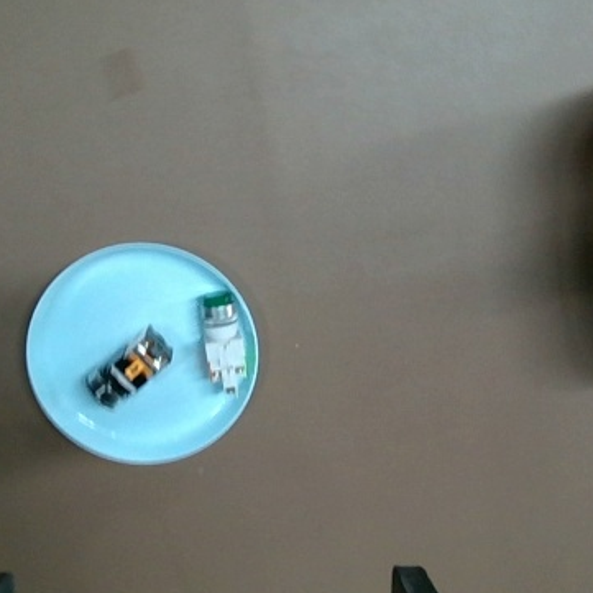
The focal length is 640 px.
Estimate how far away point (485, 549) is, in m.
0.614
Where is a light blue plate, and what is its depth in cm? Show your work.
Location: (120, 289)
Edges: (27, 353), (257, 353)
Size in pixels = 257 - 27 = 230 px
Real size: about 18.5 cm
Distance from the camera = focal length * real size / size in pixels = 640 * 18.5 / 230 = 51.5 cm
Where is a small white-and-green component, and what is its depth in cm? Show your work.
Location: (222, 335)
Edges: (216, 292), (232, 393)
Size in pixels = sqrt((232 - 216)^2 + (393 - 292)^2) = 102 px
Real size: about 8.1 cm
Distance from the camera = focal length * real size / size in pixels = 640 * 8.1 / 102 = 50.8 cm
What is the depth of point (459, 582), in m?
0.622
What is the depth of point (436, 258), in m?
0.528
